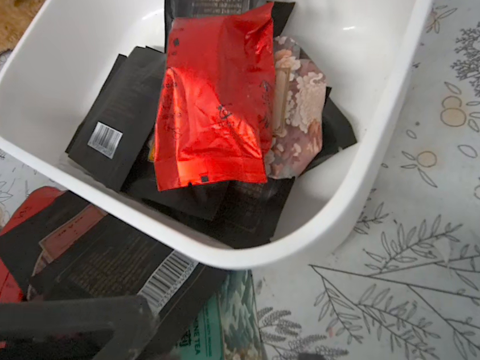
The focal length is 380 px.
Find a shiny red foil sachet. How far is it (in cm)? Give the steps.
Location: (214, 138)
Edges: (160, 96), (271, 96)
Apparent span = 271 - 160 = 111 px
Real span ≈ 5.1 cm
Distance = focal length · real span / apparent span = 380 · 5.1 / 111 = 17.5 cm
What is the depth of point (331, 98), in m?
0.22
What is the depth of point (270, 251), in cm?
12.9
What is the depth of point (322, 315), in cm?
17.6
